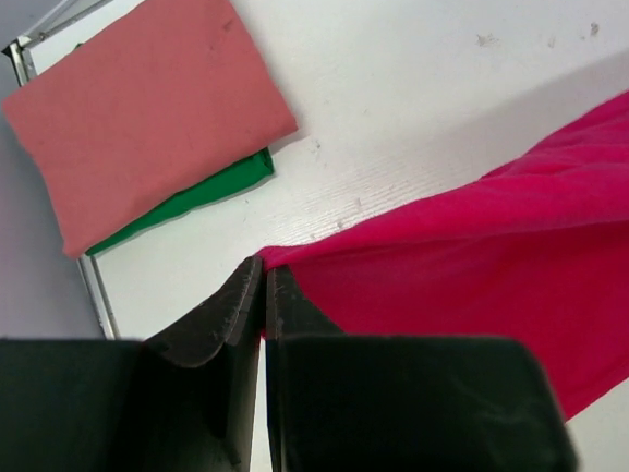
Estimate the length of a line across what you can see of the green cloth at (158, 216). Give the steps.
Real span ≈ 23.5 cm
Edge pixels: (86, 253), (271, 160)
Span in pixels = sqrt((271 - 86)^2 + (253 - 160)^2) = 207 px
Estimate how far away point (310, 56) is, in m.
0.456
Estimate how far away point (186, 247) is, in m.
0.472
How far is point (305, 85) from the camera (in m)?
0.455
